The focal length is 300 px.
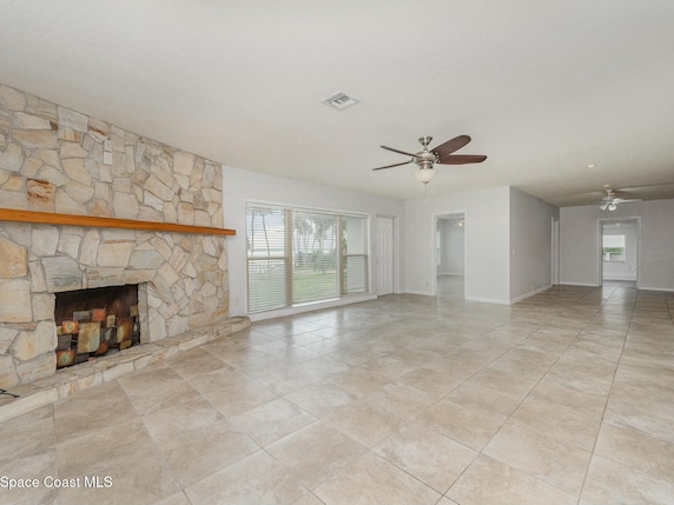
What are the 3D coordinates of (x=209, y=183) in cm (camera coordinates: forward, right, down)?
(439, -187, -101)

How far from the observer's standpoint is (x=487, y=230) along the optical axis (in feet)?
21.8

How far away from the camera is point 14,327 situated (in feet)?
7.99

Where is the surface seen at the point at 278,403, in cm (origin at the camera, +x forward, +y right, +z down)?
(240, -46, 119)

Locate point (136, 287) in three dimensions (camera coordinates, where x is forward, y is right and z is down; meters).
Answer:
(3.57, -2.40, 0.42)

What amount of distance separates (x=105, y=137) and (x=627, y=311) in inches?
340

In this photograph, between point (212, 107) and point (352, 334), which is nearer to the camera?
point (212, 107)

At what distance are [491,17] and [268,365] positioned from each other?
3.31 m

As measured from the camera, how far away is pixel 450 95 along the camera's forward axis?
103 inches

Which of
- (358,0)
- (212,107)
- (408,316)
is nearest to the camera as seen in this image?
(358,0)

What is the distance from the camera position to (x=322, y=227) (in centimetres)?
624

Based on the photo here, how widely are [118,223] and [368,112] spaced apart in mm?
2726

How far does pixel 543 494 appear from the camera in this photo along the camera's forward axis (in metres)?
1.51

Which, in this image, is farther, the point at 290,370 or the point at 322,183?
the point at 322,183

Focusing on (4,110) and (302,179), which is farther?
(302,179)

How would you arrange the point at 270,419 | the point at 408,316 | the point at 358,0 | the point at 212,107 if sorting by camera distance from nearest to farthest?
1. the point at 358,0
2. the point at 270,419
3. the point at 212,107
4. the point at 408,316

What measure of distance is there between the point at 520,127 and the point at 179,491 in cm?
418

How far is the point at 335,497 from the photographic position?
1.48 m

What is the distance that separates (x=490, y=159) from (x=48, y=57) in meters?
4.86

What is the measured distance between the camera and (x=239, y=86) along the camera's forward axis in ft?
8.02

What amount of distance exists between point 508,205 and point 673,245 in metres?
5.83

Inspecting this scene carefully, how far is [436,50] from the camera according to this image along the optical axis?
2.03 meters

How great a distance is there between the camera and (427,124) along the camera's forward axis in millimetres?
3135
